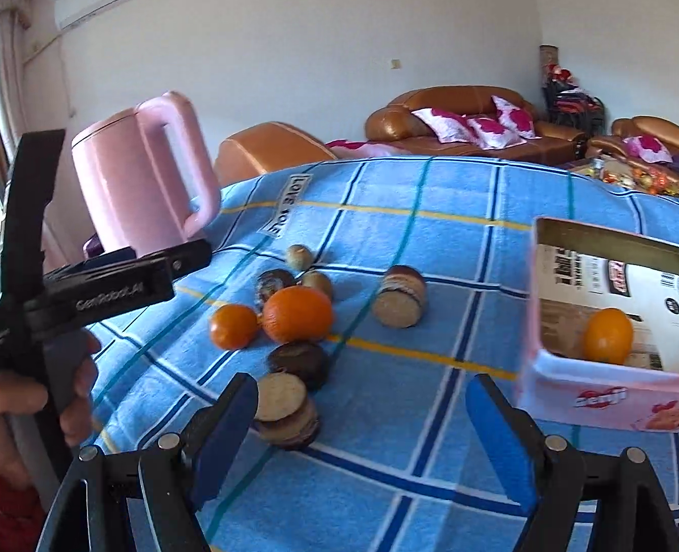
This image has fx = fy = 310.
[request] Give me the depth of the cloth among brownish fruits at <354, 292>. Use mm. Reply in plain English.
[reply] The distance between the camera and the cloth among brownish fruits at <354, 292> comes out to 253 millimeters.
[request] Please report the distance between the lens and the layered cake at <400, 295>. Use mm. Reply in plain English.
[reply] The z-distance from the camera to the layered cake at <400, 295> is 197 millimeters.
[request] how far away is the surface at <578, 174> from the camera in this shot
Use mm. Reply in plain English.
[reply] The depth of the surface at <578, 174> is 244 millimeters.
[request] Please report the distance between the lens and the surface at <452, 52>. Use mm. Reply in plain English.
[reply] The camera sees the surface at <452, 52> at a depth of 2320 millimeters.
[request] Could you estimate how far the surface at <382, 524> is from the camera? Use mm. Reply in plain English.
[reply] From the viewpoint of this photo, the surface at <382, 524> is 103 millimeters away.
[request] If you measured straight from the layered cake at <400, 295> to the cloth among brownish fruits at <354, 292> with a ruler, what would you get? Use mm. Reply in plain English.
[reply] The estimated distance from the cloth among brownish fruits at <354, 292> to the layered cake at <400, 295> is 62 millimeters.
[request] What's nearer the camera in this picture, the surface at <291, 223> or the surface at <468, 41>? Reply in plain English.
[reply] Between the surface at <291, 223> and the surface at <468, 41>, the one that comes first in depth is the surface at <291, 223>.
